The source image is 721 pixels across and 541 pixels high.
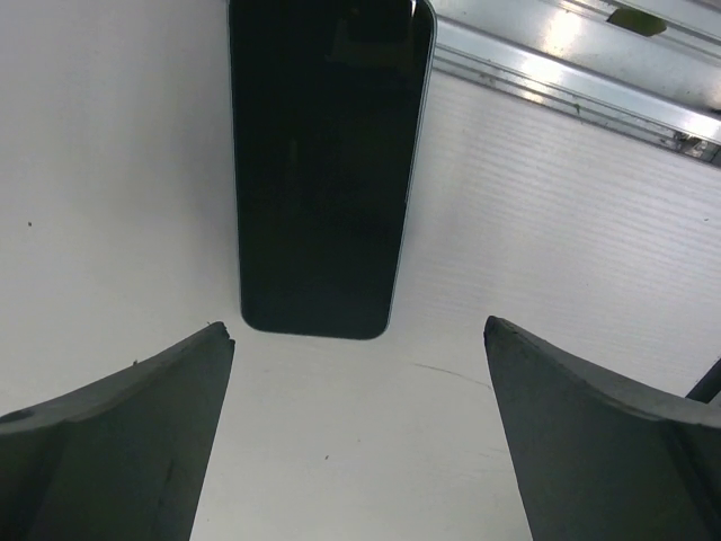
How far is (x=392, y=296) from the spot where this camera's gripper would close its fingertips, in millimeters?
59

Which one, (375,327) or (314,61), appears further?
(375,327)

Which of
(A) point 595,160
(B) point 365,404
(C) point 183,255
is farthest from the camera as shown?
(B) point 365,404

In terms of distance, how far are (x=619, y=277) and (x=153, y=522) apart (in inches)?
8.18

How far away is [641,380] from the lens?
23.9 centimetres

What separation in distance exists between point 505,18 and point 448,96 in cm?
3.6

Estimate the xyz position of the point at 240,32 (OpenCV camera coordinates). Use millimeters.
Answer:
(-42, -84, 150)

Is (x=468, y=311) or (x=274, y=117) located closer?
(x=274, y=117)

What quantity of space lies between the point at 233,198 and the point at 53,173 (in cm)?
7.4

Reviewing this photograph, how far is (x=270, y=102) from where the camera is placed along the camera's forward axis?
0.534 ft

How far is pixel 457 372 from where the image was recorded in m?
0.235

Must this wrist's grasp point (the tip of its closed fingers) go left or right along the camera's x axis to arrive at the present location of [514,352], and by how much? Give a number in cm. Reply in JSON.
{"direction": "right", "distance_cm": 4.4}

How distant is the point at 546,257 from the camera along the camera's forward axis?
0.201 meters

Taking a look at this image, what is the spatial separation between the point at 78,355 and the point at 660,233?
292 millimetres

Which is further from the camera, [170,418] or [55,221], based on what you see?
[55,221]

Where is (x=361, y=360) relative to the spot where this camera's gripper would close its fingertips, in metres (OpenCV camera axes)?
(0.001, 0.026, 0.081)

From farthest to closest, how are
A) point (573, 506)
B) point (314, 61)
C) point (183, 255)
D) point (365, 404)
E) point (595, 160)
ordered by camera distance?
point (365, 404)
point (183, 255)
point (595, 160)
point (314, 61)
point (573, 506)

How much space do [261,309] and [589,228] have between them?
154 millimetres

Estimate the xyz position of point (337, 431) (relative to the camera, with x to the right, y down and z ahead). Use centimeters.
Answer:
(-1.4, 9.0, 25.7)

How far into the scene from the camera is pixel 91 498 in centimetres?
7.2

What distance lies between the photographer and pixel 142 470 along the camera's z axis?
0.292 ft

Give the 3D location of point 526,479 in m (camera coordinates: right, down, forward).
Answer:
(0.043, 0.053, 0.114)

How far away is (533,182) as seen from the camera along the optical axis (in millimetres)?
183

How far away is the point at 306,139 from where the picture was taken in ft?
0.556

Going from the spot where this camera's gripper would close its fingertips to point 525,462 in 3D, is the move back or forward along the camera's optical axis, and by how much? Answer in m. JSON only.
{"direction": "back", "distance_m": 0.035}

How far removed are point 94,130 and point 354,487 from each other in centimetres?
24.6

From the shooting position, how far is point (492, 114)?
6.69 inches
